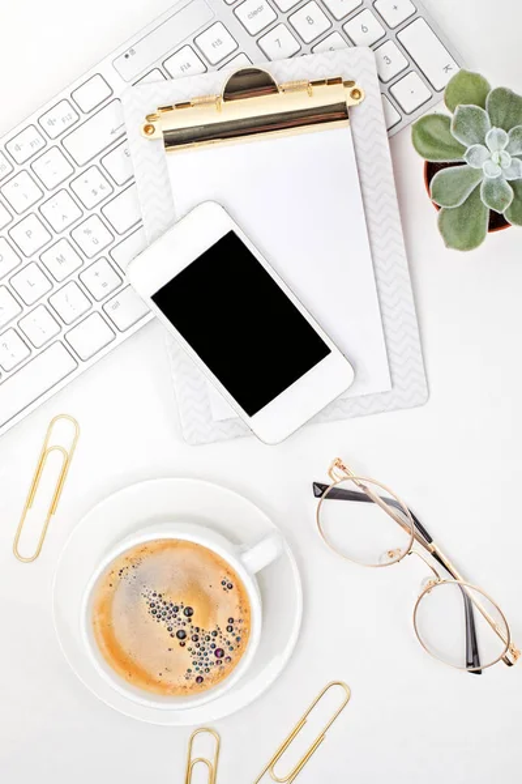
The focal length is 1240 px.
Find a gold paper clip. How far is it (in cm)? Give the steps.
Position in the image: (37, 481)
Edge pixels: (22, 562), (68, 414)
Size in the image = sqrt((68 - 22)**2 + (562 - 414)**2) = 155 px
True size ~ 7.9 cm
Depth = focal length * true size / size in the image = 1240 * 7.9 / 155 = 63.2 cm
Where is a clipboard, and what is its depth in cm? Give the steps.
Position in the image: (316, 207)
Edge pixels: (226, 73), (379, 407)
Size in the image = sqrt((379 - 226)**2 + (407 - 73)**2) = 367 px
True size ~ 18.0 cm
Depth = focal length * true size / size in the image = 1240 * 18.0 / 367 = 60.8 cm
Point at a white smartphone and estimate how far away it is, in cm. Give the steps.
Position in the image: (240, 322)
Edge pixels: (167, 233), (313, 413)
Size in the image = sqrt((313 - 167)**2 + (413 - 233)**2) = 232 px
True size ~ 11.4 cm
Depth = focal length * true size / size in the image = 1240 * 11.4 / 232 = 60.9 cm
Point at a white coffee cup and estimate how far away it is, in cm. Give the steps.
Position in the image: (238, 565)
Edge pixels: (110, 682), (274, 533)
Size in the image = sqrt((274 - 110)**2 + (682 - 533)**2) = 222 px
True size ~ 10.7 cm
Depth = focal length * true size / size in the image = 1240 * 10.7 / 222 = 59.8 cm
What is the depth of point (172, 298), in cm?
60.6
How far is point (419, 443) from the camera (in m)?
0.64
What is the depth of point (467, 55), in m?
0.62
